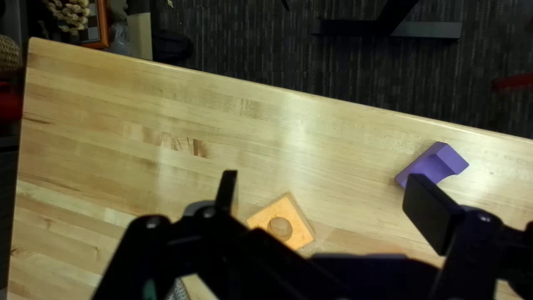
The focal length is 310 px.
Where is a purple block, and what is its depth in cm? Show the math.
Pixel: (435, 163)
Edge pixels: (418, 157), (439, 181)
Apparent size = sqrt((439 - 418)**2 + (181 - 157)**2) = 32 px
Physical size ~ 4.1 cm
Distance from the camera = focal length * physical size / apparent size = 310 * 4.1 / 32 = 39.7 cm
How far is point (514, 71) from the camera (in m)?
1.17
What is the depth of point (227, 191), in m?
0.13
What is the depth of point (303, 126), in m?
0.46
